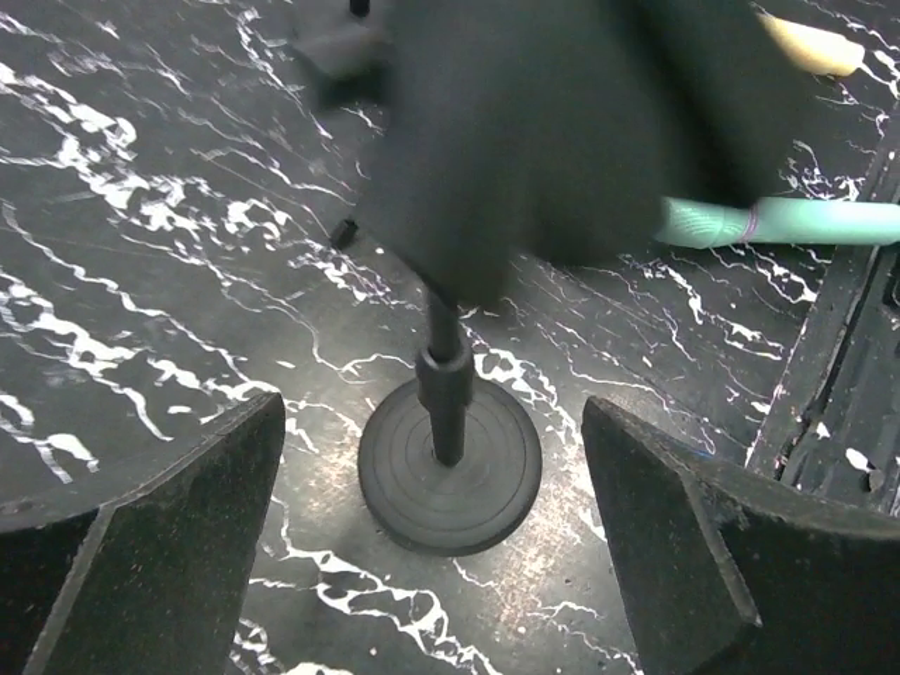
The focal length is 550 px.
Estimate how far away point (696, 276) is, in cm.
41.2
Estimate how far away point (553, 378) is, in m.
0.37
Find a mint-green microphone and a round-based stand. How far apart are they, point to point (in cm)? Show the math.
Mint-green microphone: pixel (776, 221), depth ≈ 40.2 cm
Round-based stand: pixel (439, 509), depth ≈ 31.7 cm
Gap across the image ≈ 31.0 cm
Depth gap = 40.2 - 31.7 = 8.5 cm
Distance = √(gap across the image² + depth gap²) = √(31.0² + 8.5²) = 32.1 cm
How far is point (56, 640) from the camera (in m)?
0.07
